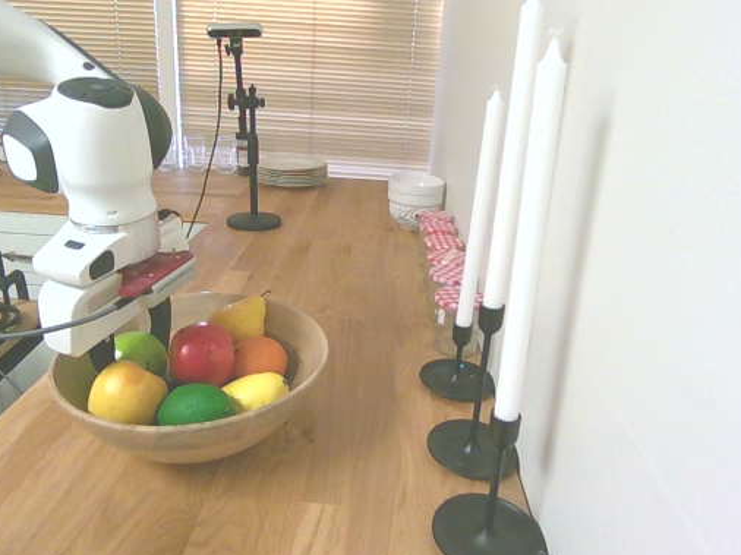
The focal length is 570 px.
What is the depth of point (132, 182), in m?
0.566
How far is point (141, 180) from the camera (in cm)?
57.6
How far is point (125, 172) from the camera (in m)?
0.555
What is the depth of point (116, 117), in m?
0.535
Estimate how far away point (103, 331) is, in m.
0.607
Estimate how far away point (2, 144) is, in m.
0.603
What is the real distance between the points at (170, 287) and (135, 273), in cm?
7.6
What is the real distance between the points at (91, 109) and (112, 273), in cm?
16.4
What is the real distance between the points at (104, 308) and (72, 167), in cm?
15.0
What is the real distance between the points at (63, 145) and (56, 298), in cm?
14.5
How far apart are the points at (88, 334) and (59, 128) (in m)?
0.207
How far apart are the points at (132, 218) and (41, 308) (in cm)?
12.2
